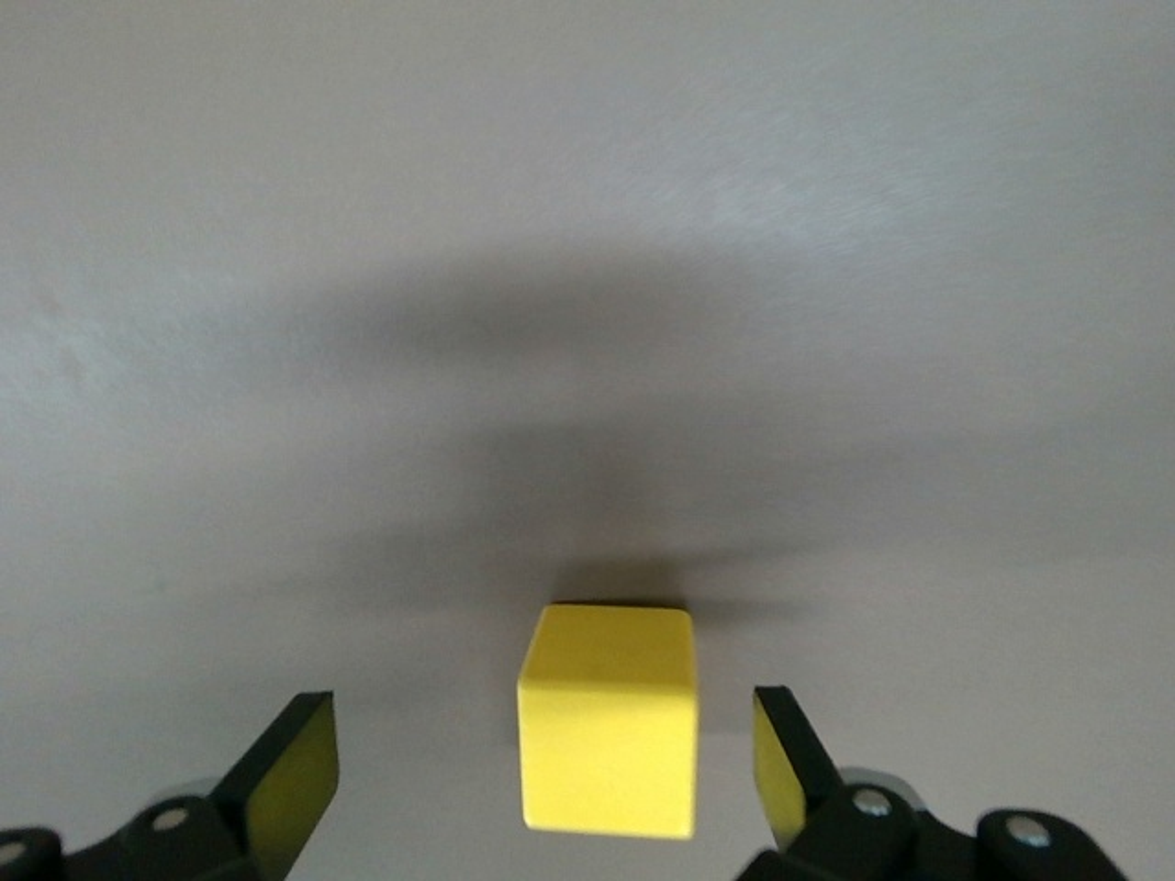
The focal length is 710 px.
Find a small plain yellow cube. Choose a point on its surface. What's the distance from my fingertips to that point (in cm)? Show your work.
Where the fingertips would meet: at (545, 702), depth ≈ 16.4 cm
Small plain yellow cube: at (610, 720), depth ≈ 20.0 cm
Ahead = object depth − fingertip depth = 20.0 − 16.4 = 3.6 cm
Right of the fingertips ≈ 1.6 cm
Down from the fingertips ≈ 1.9 cm
Distance = √(ahead² + right² + down²) = √(3.6² + 1.6² + 1.9²) = 4.4 cm
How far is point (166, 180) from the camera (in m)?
0.214
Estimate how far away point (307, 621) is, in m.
0.250
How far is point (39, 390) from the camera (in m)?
0.236
